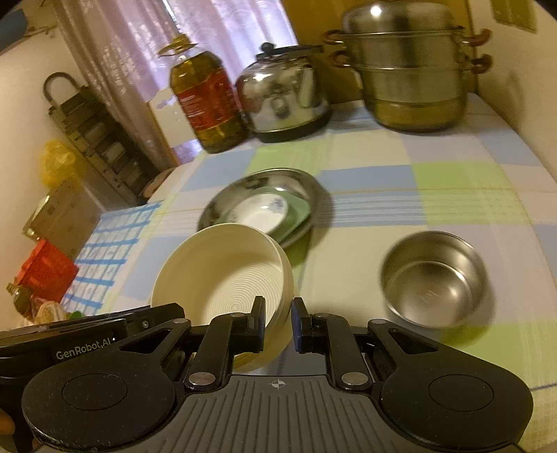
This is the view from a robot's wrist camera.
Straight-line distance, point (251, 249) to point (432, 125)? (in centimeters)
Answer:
47.0 centimeters
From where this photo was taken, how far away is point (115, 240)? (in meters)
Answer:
1.184 meters
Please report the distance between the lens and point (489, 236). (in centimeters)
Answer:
25.8 centimeters
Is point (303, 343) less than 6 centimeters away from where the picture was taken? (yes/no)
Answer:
no
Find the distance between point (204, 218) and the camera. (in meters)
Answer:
0.443 meters
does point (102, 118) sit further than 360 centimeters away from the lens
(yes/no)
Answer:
no
